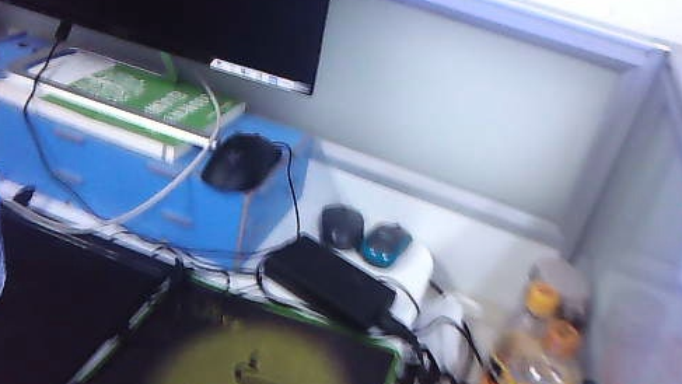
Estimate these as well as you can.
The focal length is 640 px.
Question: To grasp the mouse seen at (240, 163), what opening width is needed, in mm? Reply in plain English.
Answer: The true width of the mouse seen at (240, 163) is 69 millimeters.

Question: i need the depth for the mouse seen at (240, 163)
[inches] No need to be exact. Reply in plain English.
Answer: Relative to the camera, the mouse seen at (240, 163) sits at a depth of 30 inches.

